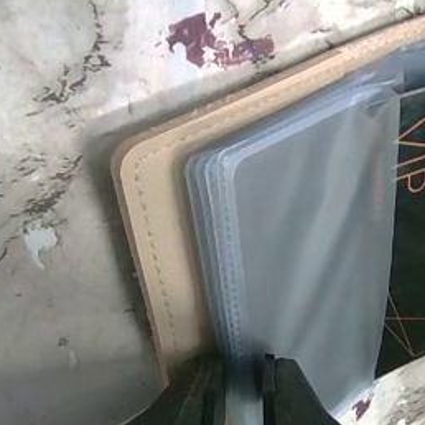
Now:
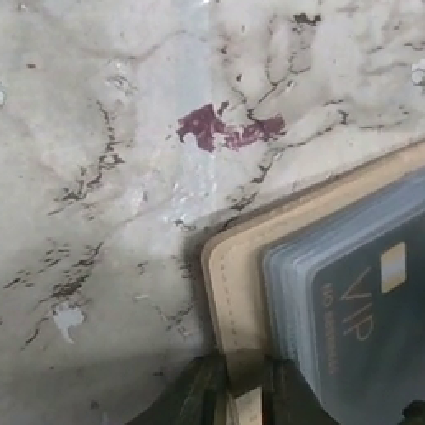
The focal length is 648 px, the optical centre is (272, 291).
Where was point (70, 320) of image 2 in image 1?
[41, 241]
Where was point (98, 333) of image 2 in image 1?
[70, 259]
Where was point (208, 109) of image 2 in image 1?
[200, 18]
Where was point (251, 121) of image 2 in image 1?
[241, 38]
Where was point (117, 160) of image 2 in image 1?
[103, 62]
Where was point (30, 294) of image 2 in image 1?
[0, 206]
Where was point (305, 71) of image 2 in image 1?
out of view
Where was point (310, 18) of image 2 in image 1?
out of view
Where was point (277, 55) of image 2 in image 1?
out of view
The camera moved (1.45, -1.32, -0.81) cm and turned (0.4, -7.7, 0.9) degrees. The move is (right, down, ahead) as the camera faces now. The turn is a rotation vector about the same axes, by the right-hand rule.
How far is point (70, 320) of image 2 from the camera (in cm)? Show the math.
Same point in image 1: (41, 241)
Lens distortion: small
Without the rotation = (41, 241) rotated by (-0.4, 7.7, -0.9) degrees = (135, 250)
Disparity in y = 250 - 320 = -70 px
Pixels from centre = 250 - 291 = -41 px
Depth = (focal length · move down - pixels from centre · move ahead) / disparity = (648 · (-1.32) - (-41) · (-0.81)) / (-70) = (-855.36 - 33.21) / (-70) = -888.57 / (-70) = 12.7 cm
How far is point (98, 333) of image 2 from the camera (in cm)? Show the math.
Same point in image 1: (70, 259)
Lens distortion: small
Without the rotation = (70, 259) rotated by (-0.4, 7.7, -0.9) degrees = (162, 267)
Disparity in y = 267 - 333 = -66 px
Pixels from centre = 267 - 291 = -24 px
Depth = (focal length · move down - pixels from centre · move ahead) / disparity = (648 · (-1.32) - (-24) · (-0.81)) / (-66) = (-855.36 - 19.44) / (-66) = -874.8 / (-66) = 13.3 cm
